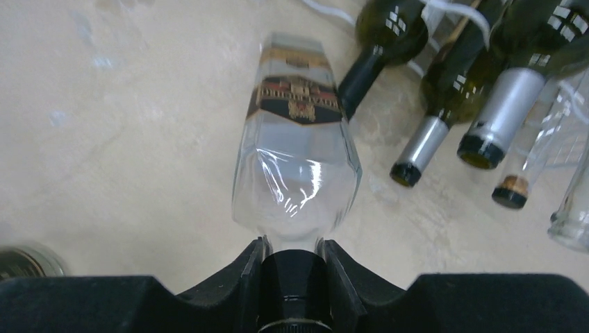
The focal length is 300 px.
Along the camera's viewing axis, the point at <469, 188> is 35 cm out.
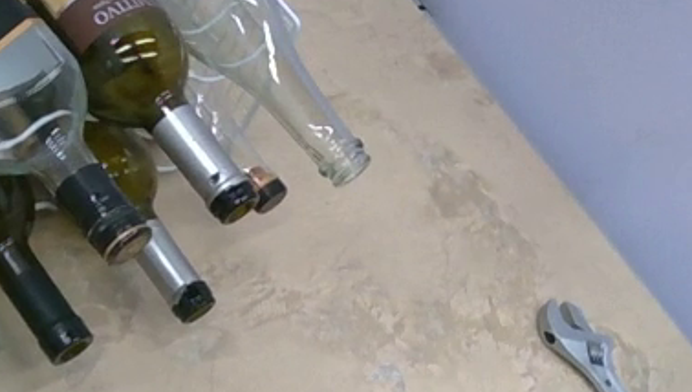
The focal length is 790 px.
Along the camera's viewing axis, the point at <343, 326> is 61 cm out.
